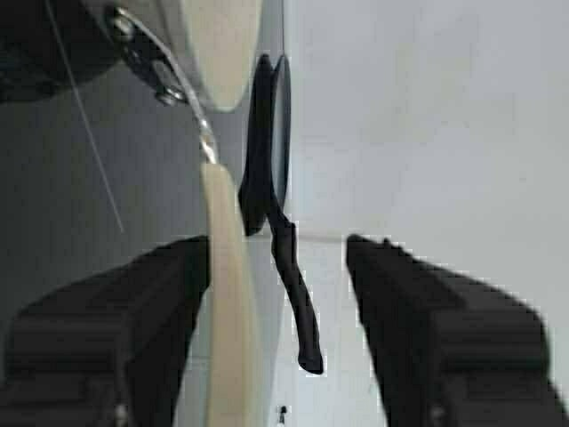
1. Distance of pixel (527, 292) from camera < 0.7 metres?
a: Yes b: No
b: No
